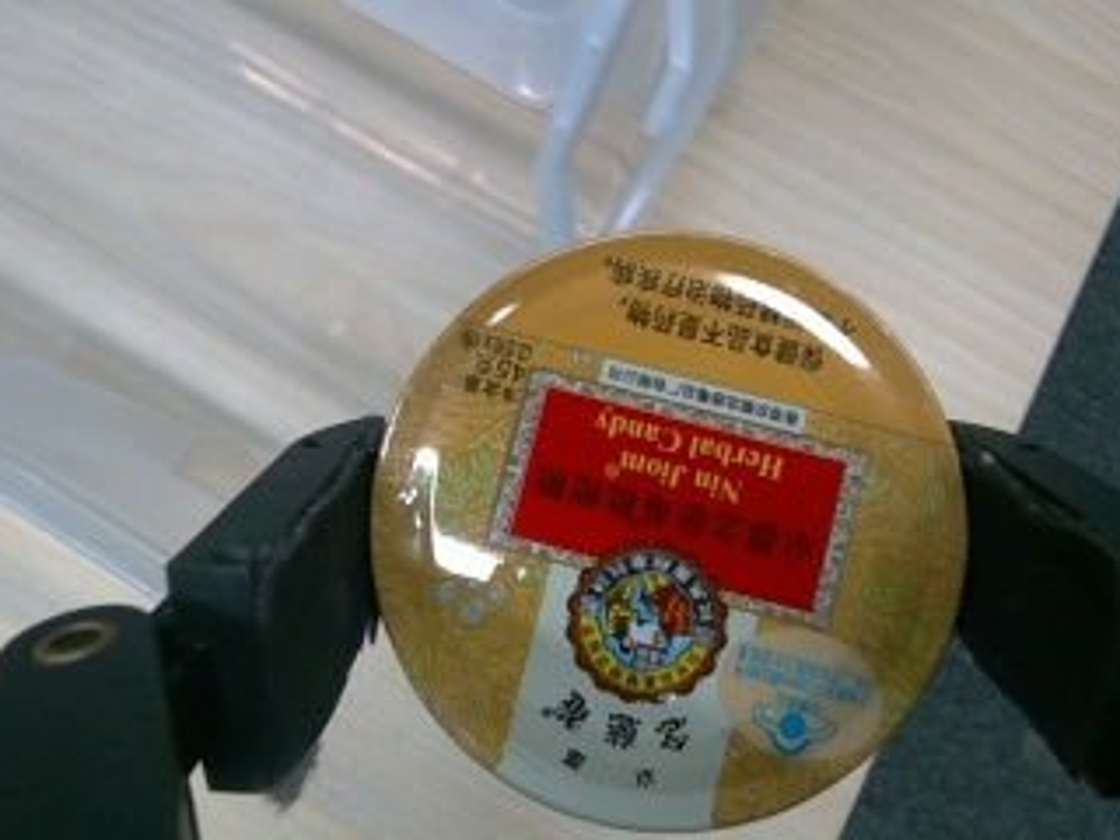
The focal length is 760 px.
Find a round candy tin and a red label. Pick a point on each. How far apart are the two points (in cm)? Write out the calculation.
Round candy tin: pixel (670, 512), depth ≈ 7.7 cm
Red label: pixel (638, 477), depth ≈ 7.7 cm
Gap in the image plane ≈ 0.5 cm
Depth gap = 7.7 - 7.7 = 0.0 cm
Total distance = sqrt(gap in the image plane^2 + depth gap^2) = sqrt(0.5^2 + 0.0^2) = 0.5 cm
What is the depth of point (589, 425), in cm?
7.7
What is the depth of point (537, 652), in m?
0.076
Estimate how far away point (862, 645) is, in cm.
7.6
